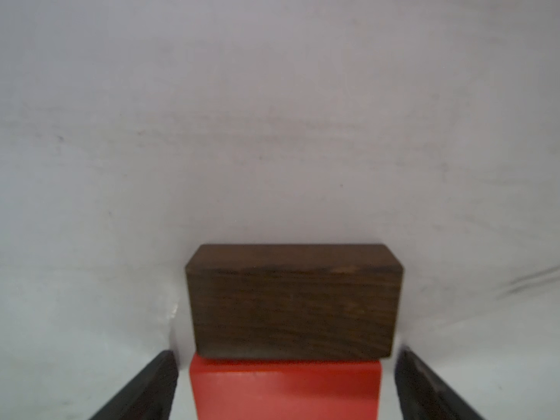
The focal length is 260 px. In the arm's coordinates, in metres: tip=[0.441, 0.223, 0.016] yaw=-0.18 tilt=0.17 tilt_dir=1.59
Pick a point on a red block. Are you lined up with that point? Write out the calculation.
Red block: at (256, 397)
Going straight down, the gripper lands at: (281, 365)
Offset right in the image ≈ -0.008 m
Offset up in the image ≈ 0.000 m
Image right, in the arm's axes = (cos(yaw), sin(yaw)) = (cos(-0.18), sin(-0.18)) = (0.984, -0.179)
Image up, in the arm's axes = (-sin(yaw), cos(yaw)) = (0.179, 0.984)
Move = offset right × image right + offset up × image up = -0.008 × (0.984, -0.179) + 0.000 × (0.179, 0.984) = (-0.008, 0.001) m
Goal = tip + move = (0.441, 0.223) + (-0.008, 0.001) = (0.433, 0.224) m
Distance to move = √((-0.008)² + 0.001²) = 0.008 m
Lined up (within 0.02 m)? 0.008 < 0.02, so yes
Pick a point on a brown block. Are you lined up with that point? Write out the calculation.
Brown block: at (284, 301)
Going straight down, the gripper lands at: (281, 365)
Offset right in the image ≈ 0.001 m
Offset up in the image ≈ 0.034 m
Image right, in the arm's axes = (cos(yaw), sin(yaw)) = (cos(-0.18), sin(-0.18)) = (0.984, -0.179)
Image up, in the arm's axes = (-sin(yaw), cos(yaw)) = (0.179, 0.984)
Move = offset right × image right + offset up × image up = 0.001 × (0.984, -0.179) + 0.034 × (0.179, 0.984) = (0.007, 0.033) m
Goal = tip + move = (0.441, 0.223) + (0.007, 0.033) = (0.448, 0.256) m
Distance to move = √(0.007² + 0.033²) = 0.034 m
Lined up (within 0.02 m)? 0.034 ≥ 0.02, so no
